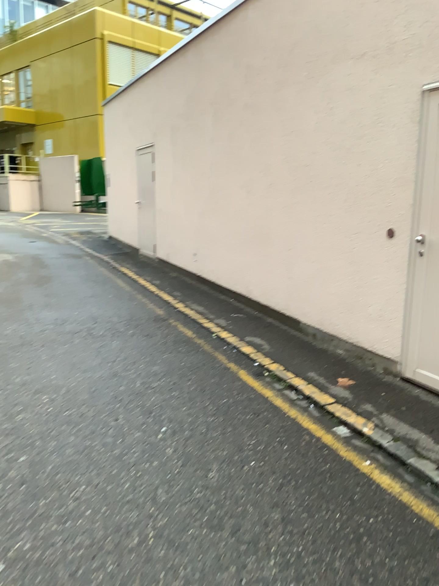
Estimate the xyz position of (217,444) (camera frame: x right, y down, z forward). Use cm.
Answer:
(-1, 92, 283)

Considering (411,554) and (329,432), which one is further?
(329,432)

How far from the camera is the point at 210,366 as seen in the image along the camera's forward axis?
405 centimetres

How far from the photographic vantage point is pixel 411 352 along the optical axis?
11.8 feet

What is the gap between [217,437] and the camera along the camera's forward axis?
2906mm

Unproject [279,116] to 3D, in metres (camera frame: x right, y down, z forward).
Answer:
(0.61, -1.71, 4.90)

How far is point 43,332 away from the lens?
4582 mm

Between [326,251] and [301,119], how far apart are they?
129 cm

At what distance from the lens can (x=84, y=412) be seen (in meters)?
3.11

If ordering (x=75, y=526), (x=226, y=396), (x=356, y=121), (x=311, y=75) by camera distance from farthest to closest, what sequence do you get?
1. (x=311, y=75)
2. (x=356, y=121)
3. (x=226, y=396)
4. (x=75, y=526)

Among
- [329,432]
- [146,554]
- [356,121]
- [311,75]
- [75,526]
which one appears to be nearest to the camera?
[146,554]

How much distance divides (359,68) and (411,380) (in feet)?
8.04

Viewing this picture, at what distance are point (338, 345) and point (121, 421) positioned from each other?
2178 mm

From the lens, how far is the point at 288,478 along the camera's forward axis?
252 cm

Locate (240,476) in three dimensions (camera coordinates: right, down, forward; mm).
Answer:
(112, 982, 2520)

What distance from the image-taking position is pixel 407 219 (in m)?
3.50

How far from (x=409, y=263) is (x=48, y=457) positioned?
8.82 ft

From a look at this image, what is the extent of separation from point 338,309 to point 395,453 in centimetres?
166

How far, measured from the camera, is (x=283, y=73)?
4.82 m

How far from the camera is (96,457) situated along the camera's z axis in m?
2.60

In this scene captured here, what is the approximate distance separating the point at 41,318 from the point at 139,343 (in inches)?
47.3

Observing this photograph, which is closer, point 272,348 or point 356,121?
point 356,121

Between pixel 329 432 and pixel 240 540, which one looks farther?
pixel 329 432
